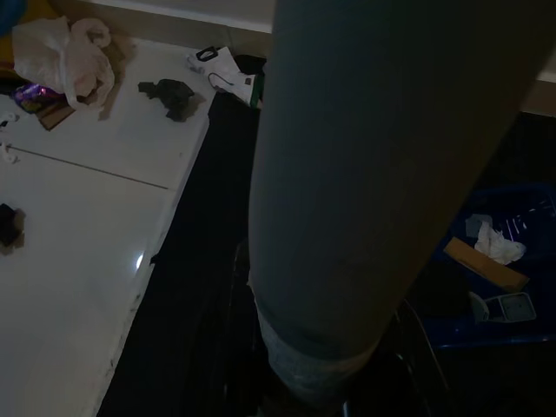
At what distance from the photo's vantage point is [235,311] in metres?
0.063

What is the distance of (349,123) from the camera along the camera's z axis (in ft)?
0.197

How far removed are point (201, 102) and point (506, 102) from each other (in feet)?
2.527

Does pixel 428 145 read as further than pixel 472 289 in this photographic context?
No

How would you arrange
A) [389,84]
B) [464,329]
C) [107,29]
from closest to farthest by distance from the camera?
[389,84], [464,329], [107,29]

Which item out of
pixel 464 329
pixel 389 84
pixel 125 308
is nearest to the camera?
pixel 389 84

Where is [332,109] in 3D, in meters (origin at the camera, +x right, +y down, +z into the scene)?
(0.009, -0.017, 0.060)

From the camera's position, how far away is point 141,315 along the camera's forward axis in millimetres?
660

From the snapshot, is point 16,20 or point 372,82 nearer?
point 372,82

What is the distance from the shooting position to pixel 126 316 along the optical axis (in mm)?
673

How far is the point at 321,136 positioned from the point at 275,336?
0.038m

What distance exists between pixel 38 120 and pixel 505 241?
1.011 meters

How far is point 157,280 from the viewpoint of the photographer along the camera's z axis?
67.5cm

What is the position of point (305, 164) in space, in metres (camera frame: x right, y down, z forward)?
(0.005, -0.008, 0.068)

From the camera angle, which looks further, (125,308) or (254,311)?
(125,308)

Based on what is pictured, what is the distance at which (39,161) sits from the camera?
0.790 m

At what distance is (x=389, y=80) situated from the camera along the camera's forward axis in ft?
0.177

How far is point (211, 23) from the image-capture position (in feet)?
2.362

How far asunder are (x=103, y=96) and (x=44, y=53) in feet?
0.430

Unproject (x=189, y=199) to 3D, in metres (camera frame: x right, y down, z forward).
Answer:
(-0.187, -0.015, 0.710)

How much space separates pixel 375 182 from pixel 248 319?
0.033 meters

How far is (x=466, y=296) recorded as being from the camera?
58.2 centimetres
